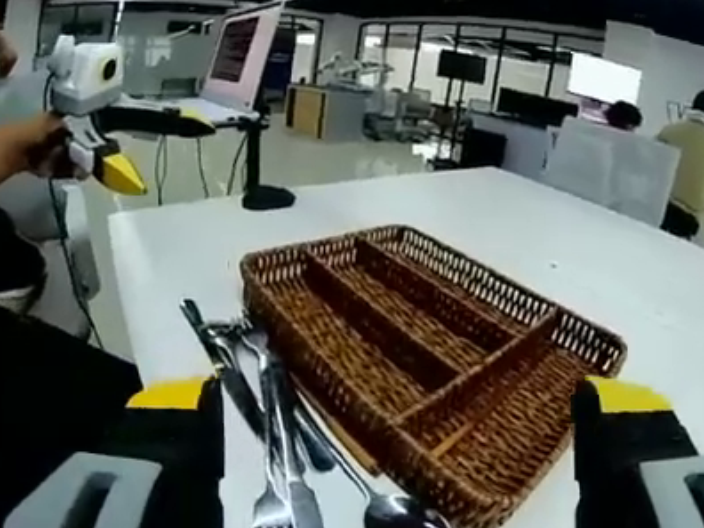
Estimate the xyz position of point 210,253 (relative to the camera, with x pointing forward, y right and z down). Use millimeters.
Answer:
(508, -201, -12)

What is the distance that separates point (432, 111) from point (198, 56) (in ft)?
12.64

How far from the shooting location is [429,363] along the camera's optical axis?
0.31m

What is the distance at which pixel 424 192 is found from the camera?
0.85 meters

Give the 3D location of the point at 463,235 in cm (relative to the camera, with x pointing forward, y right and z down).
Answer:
(64.9, 19.8, -5.0)

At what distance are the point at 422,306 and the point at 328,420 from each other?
190 mm

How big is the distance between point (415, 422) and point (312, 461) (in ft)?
0.27

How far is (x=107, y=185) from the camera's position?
26.9 cm

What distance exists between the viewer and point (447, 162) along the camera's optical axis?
451.8cm

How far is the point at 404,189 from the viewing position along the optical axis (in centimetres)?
85.8

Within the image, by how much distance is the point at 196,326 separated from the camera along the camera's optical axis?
367 mm

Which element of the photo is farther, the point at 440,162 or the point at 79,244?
the point at 440,162

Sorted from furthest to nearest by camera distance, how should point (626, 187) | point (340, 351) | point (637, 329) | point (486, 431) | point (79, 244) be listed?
point (626, 187) > point (79, 244) > point (637, 329) > point (340, 351) > point (486, 431)

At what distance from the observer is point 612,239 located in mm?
705

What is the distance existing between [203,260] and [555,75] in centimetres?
560.6

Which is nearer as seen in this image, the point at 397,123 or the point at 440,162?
the point at 440,162

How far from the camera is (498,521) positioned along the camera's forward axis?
0.624 feet

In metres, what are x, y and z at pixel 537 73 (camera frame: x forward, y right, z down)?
(4.460, 2.668, -2.732)

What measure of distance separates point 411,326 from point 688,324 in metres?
0.46

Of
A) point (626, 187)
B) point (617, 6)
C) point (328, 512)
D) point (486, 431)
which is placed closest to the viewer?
point (328, 512)

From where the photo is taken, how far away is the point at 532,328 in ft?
1.09

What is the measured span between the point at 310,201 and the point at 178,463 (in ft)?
2.21
